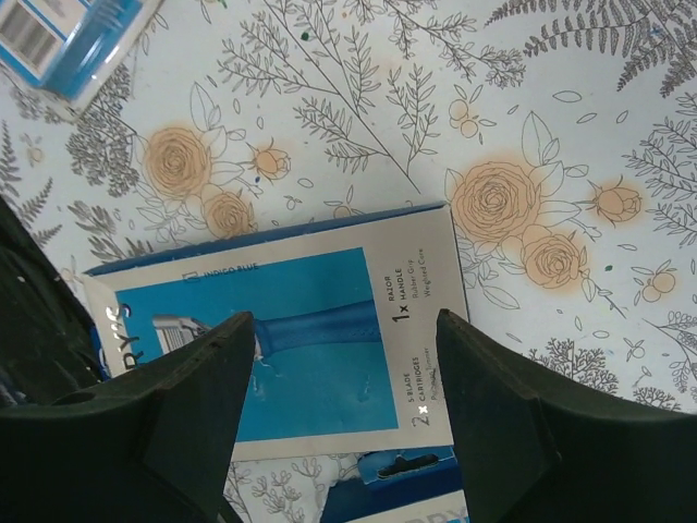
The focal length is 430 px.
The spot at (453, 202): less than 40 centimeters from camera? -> yep
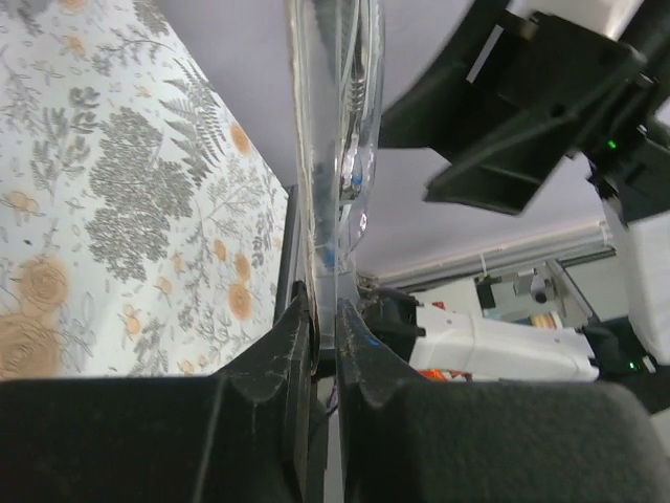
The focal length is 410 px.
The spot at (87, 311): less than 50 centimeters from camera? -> yep
